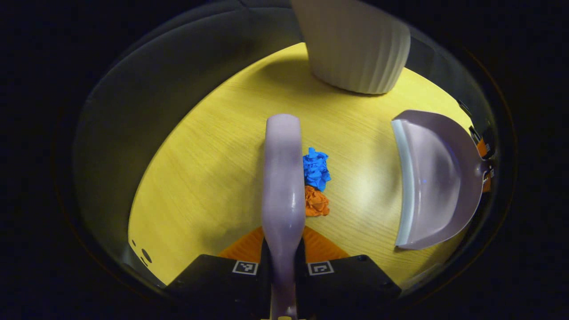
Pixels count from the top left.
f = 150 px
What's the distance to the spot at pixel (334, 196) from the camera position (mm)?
150 millimetres, roughly.
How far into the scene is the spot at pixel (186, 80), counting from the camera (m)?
Estimated at 0.195 metres.
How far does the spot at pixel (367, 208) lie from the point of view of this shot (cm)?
Depth: 13.8 centimetres.
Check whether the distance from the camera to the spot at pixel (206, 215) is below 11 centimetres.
No.
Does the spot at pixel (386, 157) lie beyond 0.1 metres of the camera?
Yes.
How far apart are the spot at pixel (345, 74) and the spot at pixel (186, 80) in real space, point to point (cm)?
Best guess: 30.7 centimetres.
